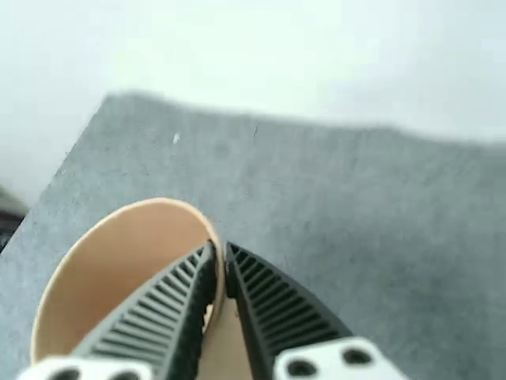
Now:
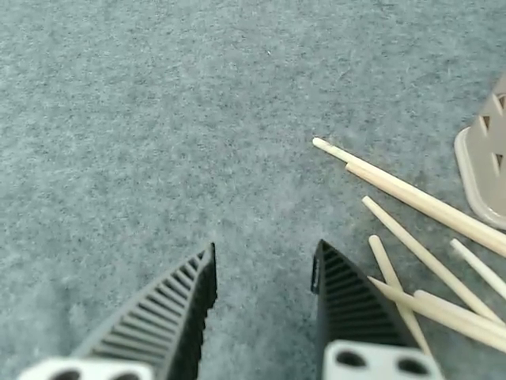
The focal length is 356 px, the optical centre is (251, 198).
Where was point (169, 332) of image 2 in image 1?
on the gripper
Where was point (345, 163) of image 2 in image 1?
out of view
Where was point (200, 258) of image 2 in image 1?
on the gripper
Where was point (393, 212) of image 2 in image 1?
out of view
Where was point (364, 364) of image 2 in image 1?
on the gripper
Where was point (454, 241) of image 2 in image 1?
out of view
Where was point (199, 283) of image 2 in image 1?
on the gripper
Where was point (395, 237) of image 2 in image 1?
out of view
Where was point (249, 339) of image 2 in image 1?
out of view
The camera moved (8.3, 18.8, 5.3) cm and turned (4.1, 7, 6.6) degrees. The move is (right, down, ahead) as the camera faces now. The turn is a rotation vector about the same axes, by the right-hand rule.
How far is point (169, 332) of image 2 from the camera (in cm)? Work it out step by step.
In image 1: it moves with the camera, so can't triangulate
Depth ≈ 8.7 cm
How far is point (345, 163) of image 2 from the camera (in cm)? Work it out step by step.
In image 1: out of view, so can't triangulate
Depth ≈ 20.2 cm
